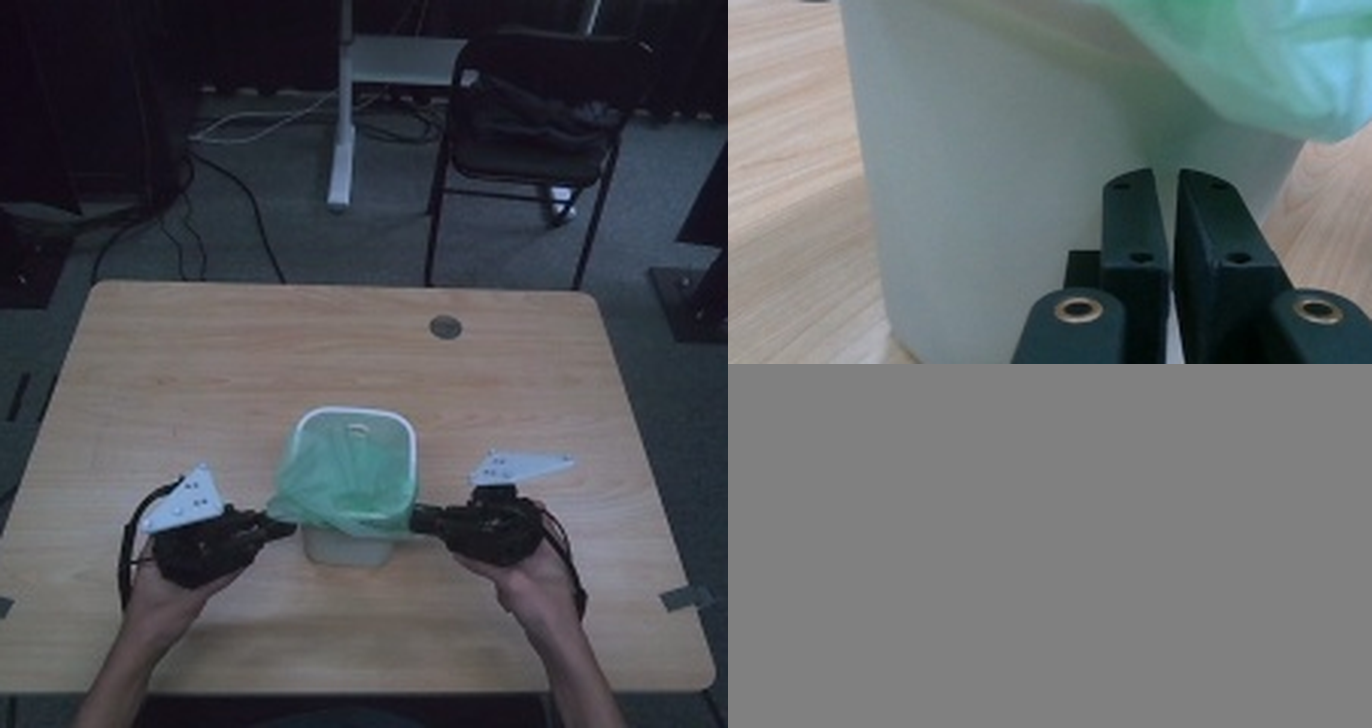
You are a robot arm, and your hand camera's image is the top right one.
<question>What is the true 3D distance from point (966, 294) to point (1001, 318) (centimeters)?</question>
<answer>1.3 centimeters</answer>
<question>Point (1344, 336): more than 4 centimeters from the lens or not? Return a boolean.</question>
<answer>true</answer>
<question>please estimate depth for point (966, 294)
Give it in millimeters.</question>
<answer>169 millimeters</answer>
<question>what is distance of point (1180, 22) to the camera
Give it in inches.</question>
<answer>3.4 inches</answer>
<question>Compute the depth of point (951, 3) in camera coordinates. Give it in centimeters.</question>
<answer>10.5 centimeters</answer>
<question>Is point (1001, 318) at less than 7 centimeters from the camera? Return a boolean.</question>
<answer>false</answer>
